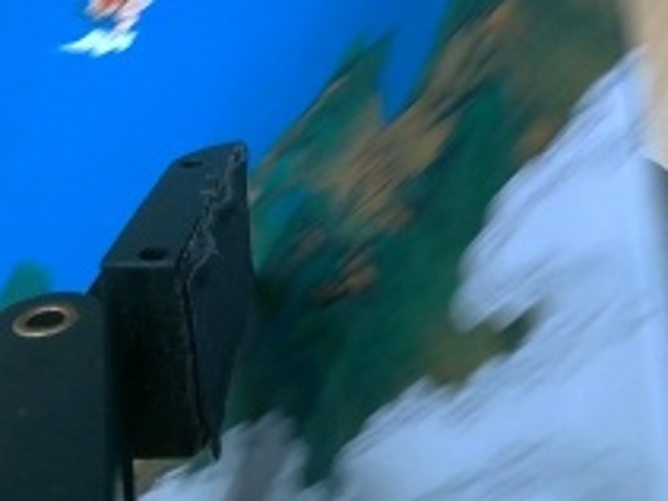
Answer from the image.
### Is the separation between the surface at (49,328) and the camera under 10 centimeters?
yes

### Can you tell how far the surface at (74,404) is from the camera, in cm? Just the number.
6.4

### Depth estimate for the surface at (36,340), please. Use cm. Just the number.
7.3

### Check whether the distance from the camera to the surface at (17,391) exceeds 10 centimeters.
no

